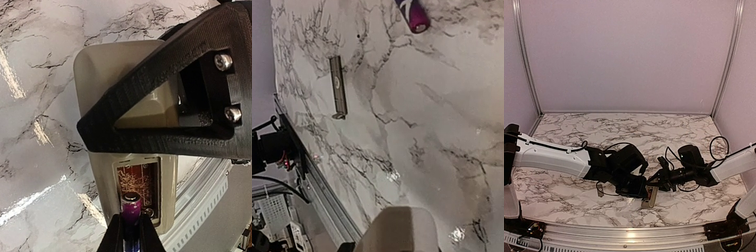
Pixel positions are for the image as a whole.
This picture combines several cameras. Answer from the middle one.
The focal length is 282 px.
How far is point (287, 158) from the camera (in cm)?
53.3
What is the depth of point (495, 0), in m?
0.099
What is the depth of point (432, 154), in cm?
15.6
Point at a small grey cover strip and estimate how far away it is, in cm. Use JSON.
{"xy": [337, 86], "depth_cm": 26.5}
